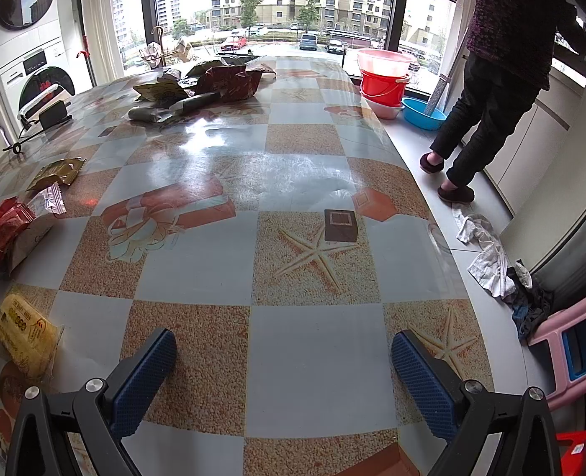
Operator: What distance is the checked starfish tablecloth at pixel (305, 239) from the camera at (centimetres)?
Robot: Roughly 15 centimetres.
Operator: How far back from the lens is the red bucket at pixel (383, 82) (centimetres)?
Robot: Roughly 134 centimetres.
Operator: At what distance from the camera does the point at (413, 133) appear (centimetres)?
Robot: Roughly 145 centimetres.
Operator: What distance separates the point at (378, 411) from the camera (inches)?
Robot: Roughly 3 inches.
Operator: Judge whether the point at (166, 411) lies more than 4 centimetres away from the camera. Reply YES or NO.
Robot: YES.
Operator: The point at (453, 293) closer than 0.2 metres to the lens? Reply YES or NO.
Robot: YES.
